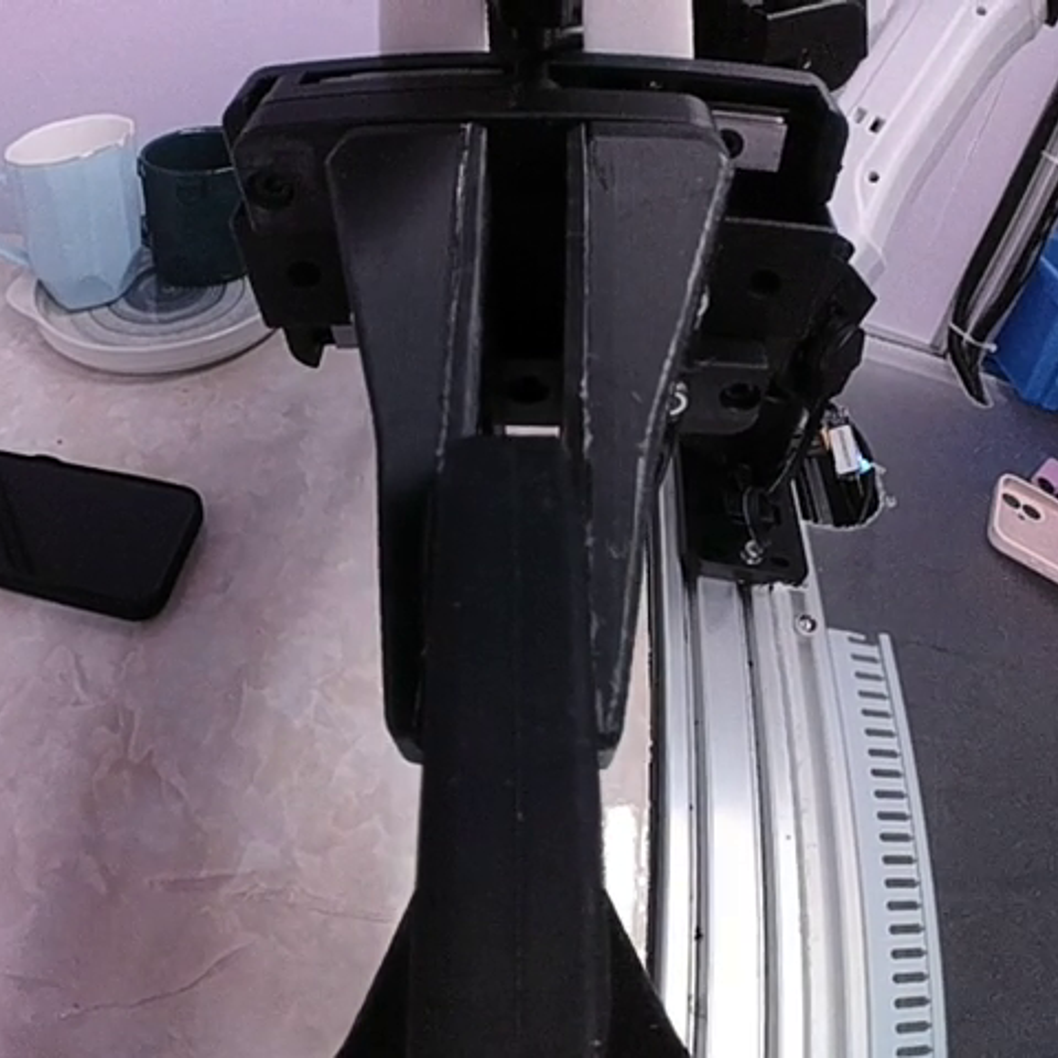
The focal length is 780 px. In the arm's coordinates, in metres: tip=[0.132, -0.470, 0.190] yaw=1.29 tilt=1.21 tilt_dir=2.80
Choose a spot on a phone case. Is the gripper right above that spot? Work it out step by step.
Phone case: pixel (505, 882)
Where the gripper would land: (505, 914)
Offset right in the image ≈ -0.009 m
Offset up in the image ≈ -0.013 m, ignoring height (the point only appears above the landing spot because of the viewpoint)
Image right, in the arm's axes = (cos(yaw), sin(yaw)) = (cos(1.29), sin(1.29)) = (0.277, 0.961)
Image up, in the arm's axes = (-sin(yaw), cos(yaw)) = (-0.961, 0.277)
Move = offset right × image right + offset up × image up = -0.009 × (0.277, 0.961) + (-0.013) × (-0.961, 0.277) = (0.010, -0.012) m
Goal = tip + move = (0.132, -0.470) + (0.010, -0.012) = (0.142, -0.482) m
Length of the move = √(0.010² + (-0.012)²) = 0.016 m
Lined up (within 0.02 m)? 0.016 < 0.02, so yes
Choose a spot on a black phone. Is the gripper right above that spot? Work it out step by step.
Black phone: pixel (54, 530)
Where the gripper would land: (505, 914)
Offset right in the image ≈ -0.186 m
Offset up in the image ≈ 0.201 m
Image right, in the arm's axes = (cos(yaw), sin(yaw)) = (cos(1.29), sin(1.29)) = (0.277, 0.961)
Image up, in the arm's axes = (-sin(yaw), cos(yaw)) = (-0.961, 0.277)
Move = offset right × image right + offset up × image up = -0.186 × (0.277, 0.961) + 0.201 × (-0.961, 0.277) = (-0.245, -0.123) m
Goal = tip + move = (0.132, -0.470) + (-0.245, -0.123) = (-0.113, -0.593) m
Length of the move = √((-0.245)² + (-0.123)²) = 0.274 m
Lined up (within 0.02 m)? 0.274 ≥ 0.02, so no
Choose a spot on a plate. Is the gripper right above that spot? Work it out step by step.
Plate: pixel (142, 336)
Where the gripper would land: (505, 914)
Offset right in the image ≈ -0.190 m
Offset up in the image ≈ 0.357 m
Image right, in the arm's axes = (cos(yaw), sin(yaw)) = (cos(1.29), sin(1.29)) = (0.277, 0.961)
Image up, in the arm's axes = (-sin(yaw), cos(yaw)) = (-0.961, 0.277)
Move = offset right × image right + offset up × image up = -0.190 × (0.277, 0.961) + 0.357 × (-0.961, 0.277) = (-0.396, -0.084) m
Goal = tip + move = (0.132, -0.470) + (-0.396, -0.084) = (-0.264, -0.554) m
Length of the move = √((-0.396)² + (-0.084)²) = 0.405 m
Lined up (within 0.02 m)? 0.405 ≥ 0.02, so no
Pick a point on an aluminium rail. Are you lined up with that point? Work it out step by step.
Aluminium rail: pixel (759, 728)
Where the gripper would land: (505, 914)
Offset right in the image ≈ 0.147 m
Offset up in the image ≈ 0.131 m
Image right, in the arm's axes = (cos(yaw), sin(yaw)) = (cos(1.29), sin(1.29)) = (0.277, 0.961)
Image up, in the arm's axes = (-sin(yaw), cos(yaw)) = (-0.961, 0.277)
Move = offset right × image right + offset up × image up = 0.147 × (0.277, 0.961) + 0.131 × (-0.961, 0.277) = (-0.085, 0.178) m
Goal = tip + move = (0.132, -0.470) + (-0.085, 0.178) = (0.047, -0.292) m
Length of the move = √((-0.085)² + 0.178²) = 0.197 m
Lined up (within 0.02 m)? 0.197 ≥ 0.02, so no
